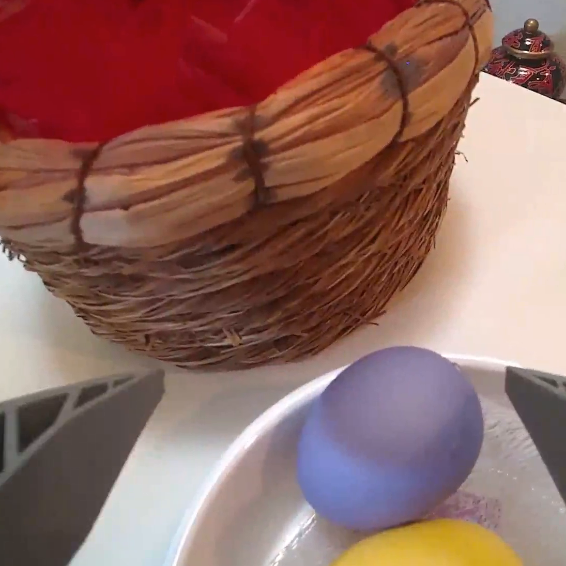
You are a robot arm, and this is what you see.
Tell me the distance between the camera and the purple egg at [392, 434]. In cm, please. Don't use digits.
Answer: Eleven centimetres
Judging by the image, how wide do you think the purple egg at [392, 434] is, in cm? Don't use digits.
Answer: Five centimetres
